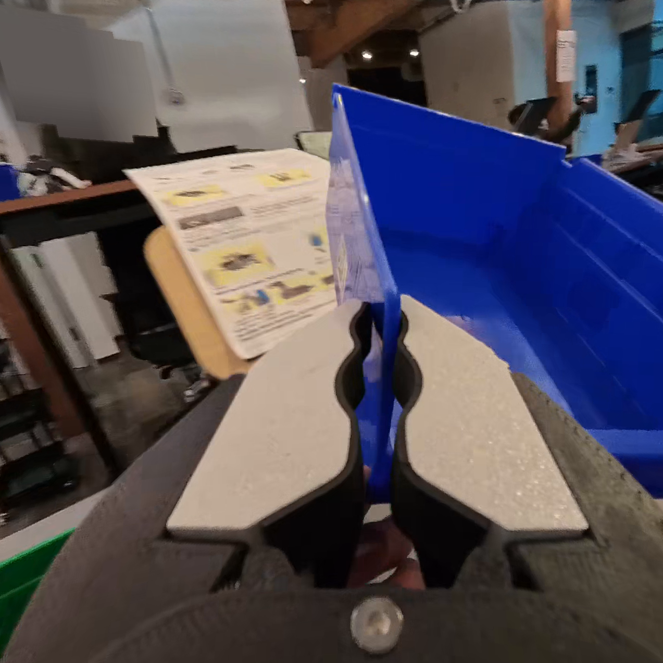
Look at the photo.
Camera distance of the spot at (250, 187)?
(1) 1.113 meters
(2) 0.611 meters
2
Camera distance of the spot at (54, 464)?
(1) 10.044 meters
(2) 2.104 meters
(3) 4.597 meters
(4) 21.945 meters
2
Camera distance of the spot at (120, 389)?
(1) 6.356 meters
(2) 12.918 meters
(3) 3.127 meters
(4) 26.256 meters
3
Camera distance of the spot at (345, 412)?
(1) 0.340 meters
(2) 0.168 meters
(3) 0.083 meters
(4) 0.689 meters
3
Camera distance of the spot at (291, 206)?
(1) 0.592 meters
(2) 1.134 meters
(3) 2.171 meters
1
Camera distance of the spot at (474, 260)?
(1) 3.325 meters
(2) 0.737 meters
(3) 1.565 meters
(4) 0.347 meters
4
